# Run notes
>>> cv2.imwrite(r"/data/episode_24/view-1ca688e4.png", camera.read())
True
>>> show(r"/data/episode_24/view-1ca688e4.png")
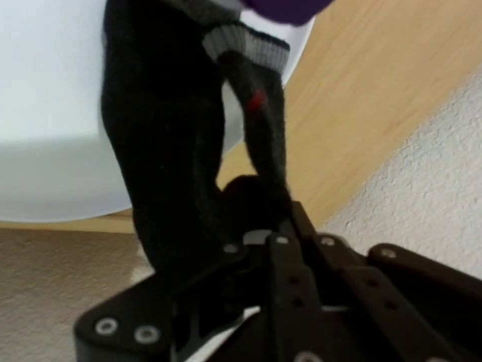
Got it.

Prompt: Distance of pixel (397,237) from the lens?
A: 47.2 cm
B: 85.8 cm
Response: A: 47.2 cm

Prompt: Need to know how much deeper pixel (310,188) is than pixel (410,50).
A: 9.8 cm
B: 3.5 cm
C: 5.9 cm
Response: A: 9.8 cm

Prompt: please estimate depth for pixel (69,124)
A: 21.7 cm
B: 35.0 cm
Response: A: 21.7 cm

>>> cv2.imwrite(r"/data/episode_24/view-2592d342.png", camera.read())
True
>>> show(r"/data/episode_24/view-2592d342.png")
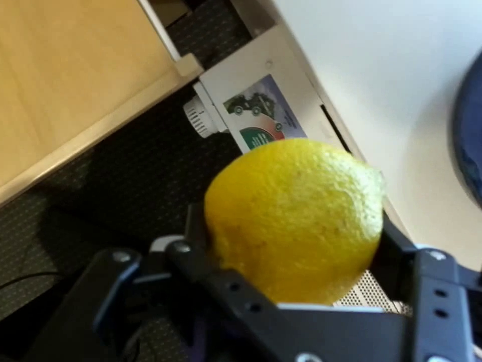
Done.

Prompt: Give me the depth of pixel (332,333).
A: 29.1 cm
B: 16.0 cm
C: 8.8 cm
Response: C: 8.8 cm

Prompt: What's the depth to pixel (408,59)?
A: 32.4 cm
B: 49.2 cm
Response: A: 32.4 cm

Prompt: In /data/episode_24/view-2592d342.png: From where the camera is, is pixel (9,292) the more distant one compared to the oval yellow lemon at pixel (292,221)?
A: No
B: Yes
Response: B: Yes

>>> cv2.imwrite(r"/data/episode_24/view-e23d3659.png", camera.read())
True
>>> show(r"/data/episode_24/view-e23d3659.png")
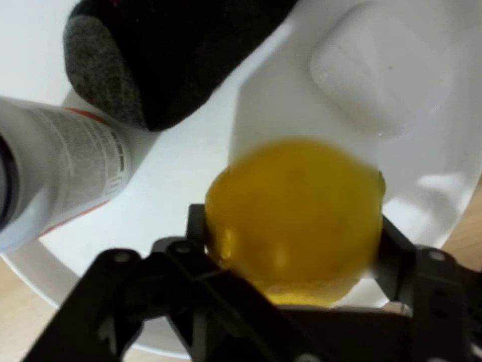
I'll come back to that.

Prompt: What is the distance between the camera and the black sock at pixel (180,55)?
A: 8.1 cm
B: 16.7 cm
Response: B: 16.7 cm

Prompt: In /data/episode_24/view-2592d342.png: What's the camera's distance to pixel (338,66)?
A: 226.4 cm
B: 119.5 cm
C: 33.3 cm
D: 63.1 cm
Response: C: 33.3 cm

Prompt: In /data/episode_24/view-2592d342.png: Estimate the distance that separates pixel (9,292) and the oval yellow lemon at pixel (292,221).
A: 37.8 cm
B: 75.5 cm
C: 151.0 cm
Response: C: 151.0 cm

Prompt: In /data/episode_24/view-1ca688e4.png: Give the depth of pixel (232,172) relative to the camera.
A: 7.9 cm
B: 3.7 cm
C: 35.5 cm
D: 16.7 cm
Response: C: 35.5 cm

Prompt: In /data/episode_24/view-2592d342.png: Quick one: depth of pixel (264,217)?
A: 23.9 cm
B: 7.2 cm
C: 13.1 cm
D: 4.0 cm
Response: C: 13.1 cm

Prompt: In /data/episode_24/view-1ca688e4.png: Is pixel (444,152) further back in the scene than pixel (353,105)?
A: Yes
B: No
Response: A: Yes

